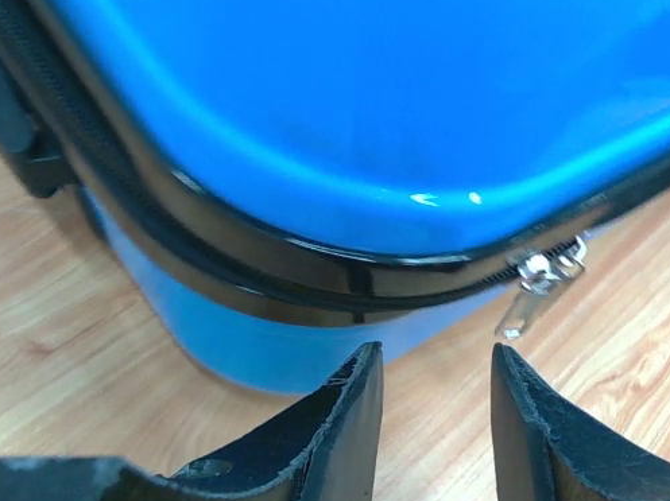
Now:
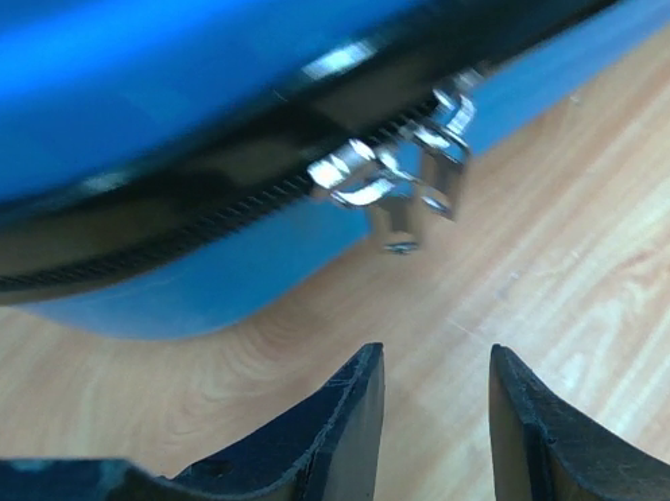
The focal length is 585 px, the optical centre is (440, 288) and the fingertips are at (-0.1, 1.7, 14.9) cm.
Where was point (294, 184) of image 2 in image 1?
[507, 274]
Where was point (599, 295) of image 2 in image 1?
[585, 402]
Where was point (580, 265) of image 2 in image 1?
[571, 379]
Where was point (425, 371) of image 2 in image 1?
[458, 449]
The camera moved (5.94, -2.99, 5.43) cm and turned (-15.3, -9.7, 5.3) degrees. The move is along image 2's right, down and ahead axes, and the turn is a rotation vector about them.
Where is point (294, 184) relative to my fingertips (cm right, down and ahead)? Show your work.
Same point in image 1: (507, 274)
Lens distortion: small
Corrected for the turn = (507, 274) rotated by (15.3, 9.7, -5.3) degrees = (607, 98)
Parallax in x = 607 - 294 = 313 px
Pixels from centre = 607 - 440 = 167 px
Depth = (focal length * move right - pixels from centre * move ahead) / parallax = (585 * 5.94 - 167 * 5.43) / 313 = (3474.9 - 906.81) / 313 = 2568.09 / 313 = 8.2 cm
Right of the camera = (x - centre x) * depth / focal length = (294 - 440) * 8.2 / 585 = -2.0 cm
Down from the camera = (y - centre y) * depth / focal length = (184 - 288) * 8.2 / 585 = -1.5 cm
From the fingertips = (right, down, depth) - fingertips = (-2.0, -1.5, 8.2) - (-0.1, 1.7, 14.9) = (-1.9, -3.2, -6.7) cm
Is that point where the fingertips would close? no
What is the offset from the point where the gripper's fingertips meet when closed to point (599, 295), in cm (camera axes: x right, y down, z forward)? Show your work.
Same point in image 1: (585, 402)
Lens distortion: small
Corrected for the turn = (585, 402) rotated by (15.3, 9.7, -5.3) degrees = (697, 227)
Parallax in x = 697 - 599 = 98 px
Pixels from centre = 697 - 440 = 257 px
Depth = (focal length * move right - pixels from centre * move ahead) / parallax = (585 * 5.94 - 257 * 5.43) / 98 = (3474.9 - 1395.51) / 98 = 2079.39 / 98 = 21.2 cm
Right of the camera = (x - centre x) * depth / focal length = (599 - 440) * 21.2 / 585 = 5.8 cm
Down from the camera = (y - centre y) * depth / focal length = (295 - 288) * 21.2 / 585 = 0.3 cm
From the fingertips = (right, down, depth) - fingertips = (5.8, 0.3, 21.2) - (-0.1, 1.7, 14.9) = (5.9, -1.4, 6.3) cm
Is that point where the fingertips would close? no
